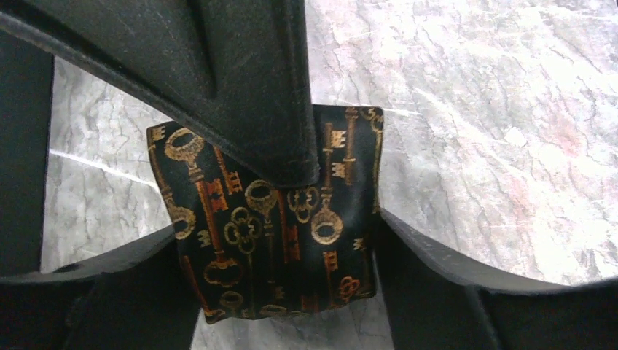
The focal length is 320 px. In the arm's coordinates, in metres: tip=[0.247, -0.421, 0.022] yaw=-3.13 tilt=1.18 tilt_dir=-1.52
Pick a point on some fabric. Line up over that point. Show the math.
Fabric: at (275, 243)
Going straight down, the gripper lands at: (295, 213)
Gap right in the picture: about 0.002 m
Gap up in the picture: about -0.018 m
Picture right, in the arm's axes = (cos(yaw), sin(yaw)) = (cos(-3.13), sin(-3.13)) = (-1.000, -0.012)
Picture up, in the arm's axes = (-sin(yaw), cos(yaw)) = (0.012, -1.000)
Move = gap right * picture right + gap up * picture up = 0.002 * (-1.000, -0.012) + (-0.018) * (0.012, -1.000) = (-0.002, 0.018) m
Goal = tip + move = (0.247, -0.421) + (-0.002, 0.018) = (0.245, -0.403) m
Length of the move = sqrt((-0.002)^2 + 0.018^2) = 0.018 m
Lined up already (within 0.02 m)? 0.018 < 0.02, so yes
